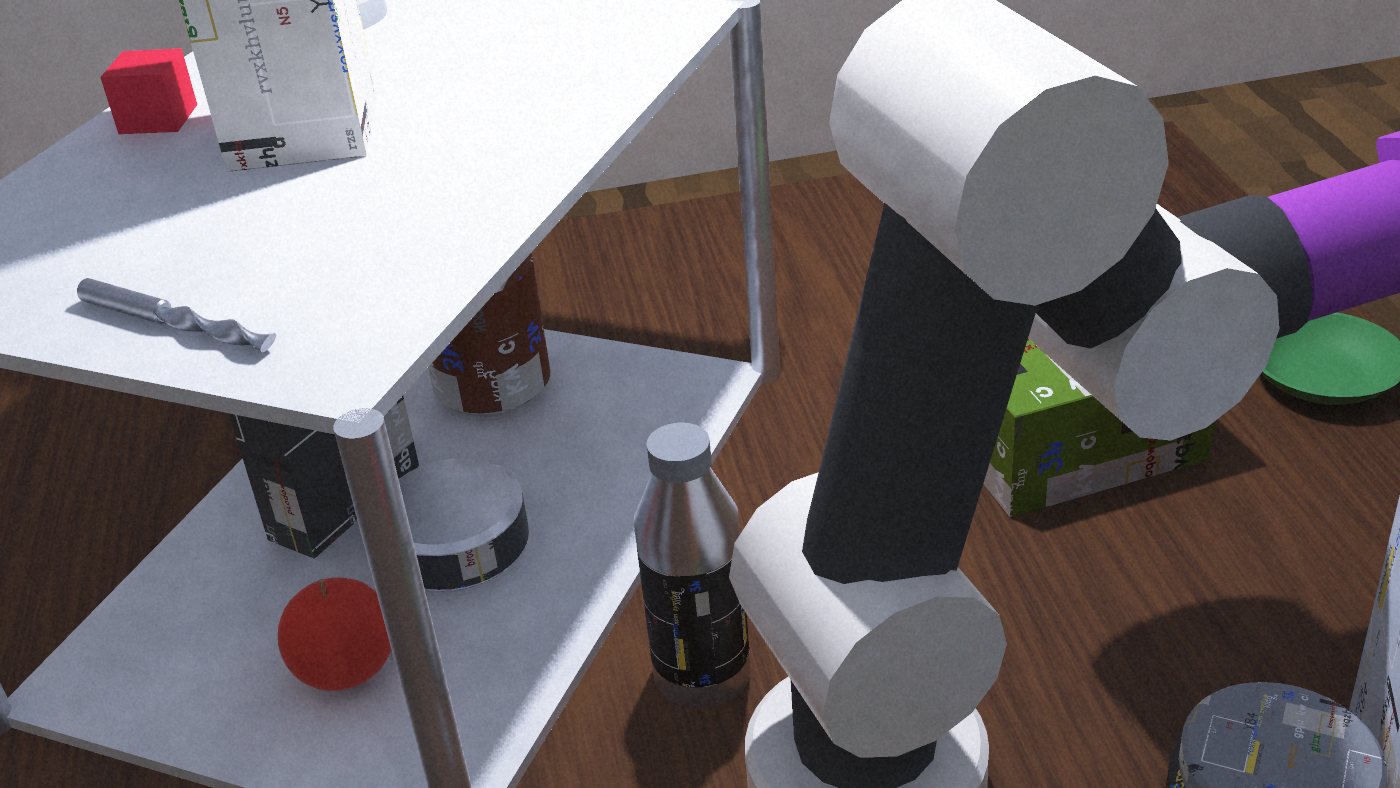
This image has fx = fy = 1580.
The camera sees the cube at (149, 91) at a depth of eight hundred six millimetres.
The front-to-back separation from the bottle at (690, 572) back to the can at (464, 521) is one hundred twenty-four millimetres.
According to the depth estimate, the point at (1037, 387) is eight hundred ninety-eight millimetres from the camera.
